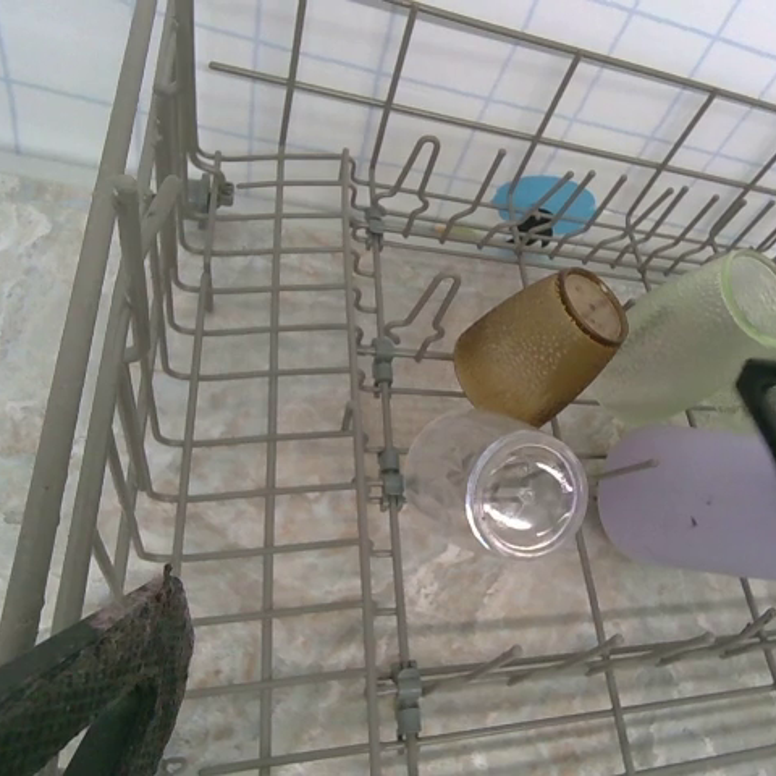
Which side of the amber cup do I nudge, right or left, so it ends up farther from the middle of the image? left
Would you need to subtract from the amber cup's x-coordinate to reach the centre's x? yes
